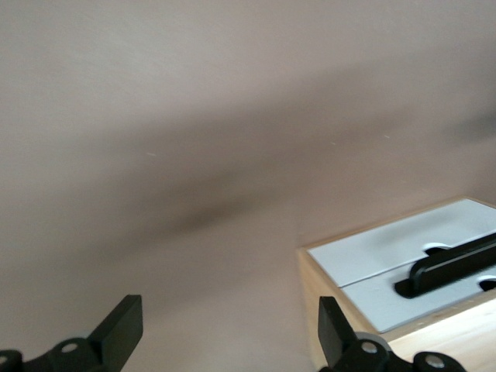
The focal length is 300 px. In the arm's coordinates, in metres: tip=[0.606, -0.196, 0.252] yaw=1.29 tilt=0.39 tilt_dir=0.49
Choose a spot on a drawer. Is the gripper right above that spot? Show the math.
Drawer: pixel (388, 264)
Spot straight below the gripper: (186, 168)
Offset right in the image ~ 0.253 m
Offset up in the image ~ -0.132 m
Image right, in the arm's axes = (cos(yaw), sin(yaw)) = (cos(1.29), sin(1.29)) = (0.277, 0.961)
Image up, in the arm's axes = (-sin(yaw), cos(yaw)) = (-0.961, 0.277)
Move = offset right * image right + offset up * image up = 0.253 * (0.277, 0.961) + (-0.132) * (-0.961, 0.277) = (0.197, 0.207) m
New position = tip + move = (0.606, -0.196) + (0.197, 0.207) = (0.803, 0.011) m
Distance to move = sqrt(0.197**2 + 0.207**2) = 0.286 m
Lined up (within 0.02 m)? 0.286 >= 0.02, so no
